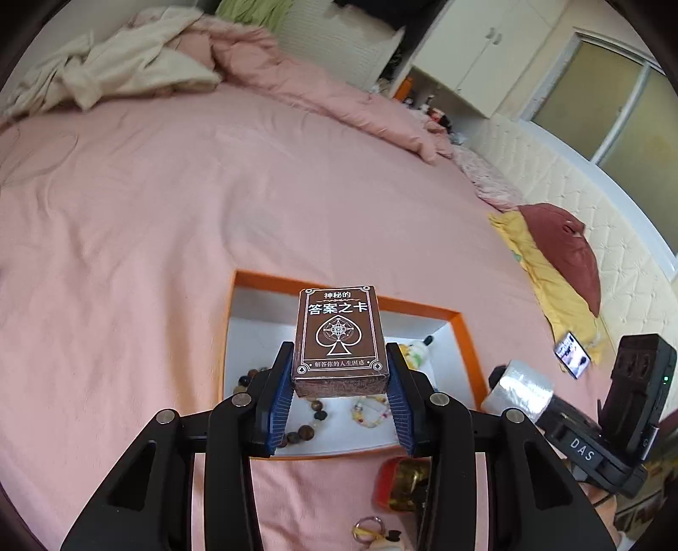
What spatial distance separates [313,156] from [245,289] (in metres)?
0.363

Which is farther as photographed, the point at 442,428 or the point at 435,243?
the point at 435,243

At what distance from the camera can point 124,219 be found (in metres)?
0.206

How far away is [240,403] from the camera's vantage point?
70 mm

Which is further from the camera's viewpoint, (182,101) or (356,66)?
(356,66)

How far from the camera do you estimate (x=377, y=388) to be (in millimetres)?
102

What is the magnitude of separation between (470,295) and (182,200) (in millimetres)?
465

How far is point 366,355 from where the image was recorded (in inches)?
3.99

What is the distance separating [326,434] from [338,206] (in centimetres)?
31.7

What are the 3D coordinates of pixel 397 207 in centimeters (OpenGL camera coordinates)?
(11.3, 15.6, -47.7)

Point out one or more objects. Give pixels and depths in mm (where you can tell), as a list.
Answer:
- phone [572, 354]
- small plush toy [418, 352]: 281 mm
- red-and-gold packet [403, 483]
- orange-rimmed white box [462, 335]: 262 mm
- keyring charm [377, 534]
- brown card box [339, 335]: 109 mm

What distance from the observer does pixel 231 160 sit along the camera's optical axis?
1.119 feet

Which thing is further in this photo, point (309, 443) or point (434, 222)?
point (434, 222)

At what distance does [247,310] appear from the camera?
0.214m

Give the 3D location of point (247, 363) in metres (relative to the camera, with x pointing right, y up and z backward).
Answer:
(-0.076, -0.062, -0.204)

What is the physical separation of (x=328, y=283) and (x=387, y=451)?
0.187 metres

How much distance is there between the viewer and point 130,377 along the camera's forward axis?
0.145 metres

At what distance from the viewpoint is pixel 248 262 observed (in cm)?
26.0
